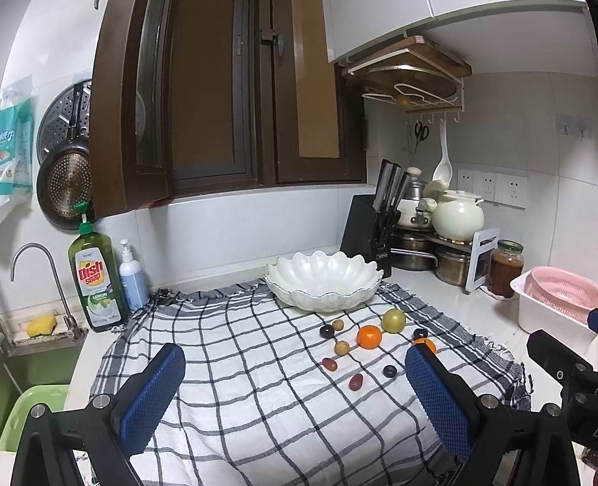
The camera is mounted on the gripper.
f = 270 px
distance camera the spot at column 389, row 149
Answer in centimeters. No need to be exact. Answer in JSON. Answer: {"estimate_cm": 89}
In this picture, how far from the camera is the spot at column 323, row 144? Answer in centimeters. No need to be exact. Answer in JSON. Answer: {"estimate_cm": 87}
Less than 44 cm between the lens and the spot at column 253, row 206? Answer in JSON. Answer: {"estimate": false}
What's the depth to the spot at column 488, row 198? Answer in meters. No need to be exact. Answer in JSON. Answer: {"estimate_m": 0.67}
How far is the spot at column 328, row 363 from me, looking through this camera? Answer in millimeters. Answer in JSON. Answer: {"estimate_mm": 391}
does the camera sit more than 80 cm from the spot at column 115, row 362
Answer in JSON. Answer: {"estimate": false}
